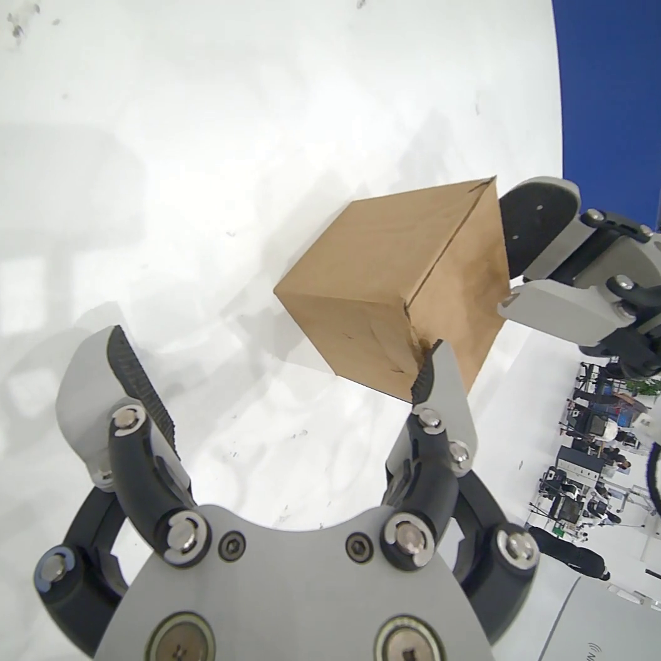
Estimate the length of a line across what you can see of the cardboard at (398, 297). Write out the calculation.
True span ≈ 11.5 cm
Edge pixels: (292, 316), (508, 279)
Apparent span = √((508 - 292)² + (316 - 279)²) = 219 px
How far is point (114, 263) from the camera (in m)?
0.11
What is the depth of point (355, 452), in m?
0.24
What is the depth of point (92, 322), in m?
0.11
